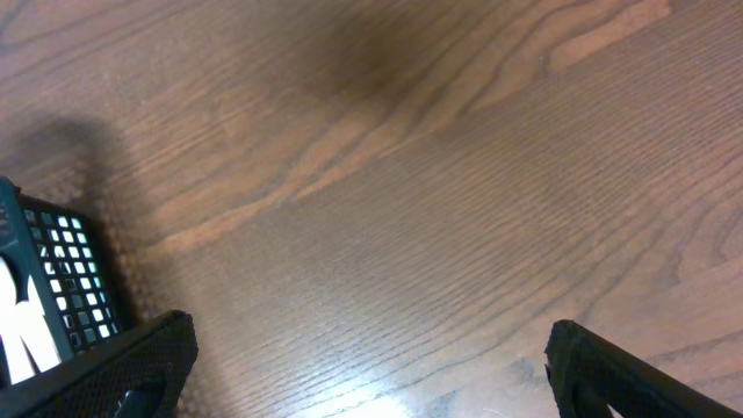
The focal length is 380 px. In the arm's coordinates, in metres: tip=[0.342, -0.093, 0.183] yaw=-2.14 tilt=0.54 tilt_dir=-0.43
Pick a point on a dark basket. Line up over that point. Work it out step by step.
Dark basket: at (52, 251)
Spot straight below the gripper: (389, 280)
Gap right in the image ≈ -0.221 m
Gap up in the image ≈ 0.019 m
Image right, in the arm's axes = (cos(yaw), sin(yaw)) = (cos(-2.14), sin(-2.14)) = (-0.539, -0.842)
Image up, in the arm's axes = (-sin(yaw), cos(yaw)) = (0.842, -0.539)
Move = gap right * image right + gap up * image up = -0.221 * (-0.539, -0.842) + 0.019 * (0.842, -0.539) = (0.135, 0.176) m
Target = tip + move = (0.342, -0.093) + (0.135, 0.176) = (0.477, 0.083) m
Length of the move = sqrt(0.135^2 + 0.176^2) = 0.222 m
Already lined up (within 0.02 m)? 0.222 >= 0.02, so no
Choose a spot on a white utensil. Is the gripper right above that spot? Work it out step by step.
White utensil: at (19, 354)
Spot straight below the gripper: (389, 280)
Gap right in the image ≈ -0.286 m
Gap up in the image ≈ -0.062 m
Image right, in the arm's axes = (cos(yaw), sin(yaw)) = (cos(-2.14), sin(-2.14)) = (-0.539, -0.842)
Image up, in the arm's axes = (-sin(yaw), cos(yaw)) = (0.842, -0.539)
Move = gap right * image right + gap up * image up = -0.286 * (-0.539, -0.842) + (-0.062) * (0.842, -0.539) = (0.102, 0.274) m
Target = tip + move = (0.342, -0.093) + (0.102, 0.274) = (0.444, 0.181) m
Length of the move = sqrt(0.102^2 + 0.274^2) = 0.292 m
Lined up (within 0.02 m)? 0.292 >= 0.02, so no
